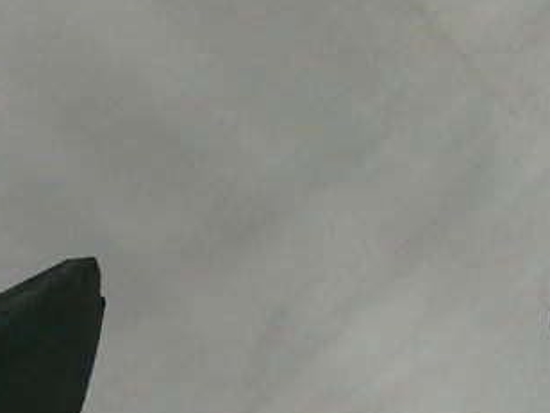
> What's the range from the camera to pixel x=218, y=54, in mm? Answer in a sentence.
That's 267 mm.
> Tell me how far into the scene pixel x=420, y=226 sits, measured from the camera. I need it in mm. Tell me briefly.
271 mm.
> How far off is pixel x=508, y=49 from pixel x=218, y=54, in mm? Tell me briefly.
~99 mm
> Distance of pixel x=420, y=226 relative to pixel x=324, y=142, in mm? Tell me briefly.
Approximately 45 mm.
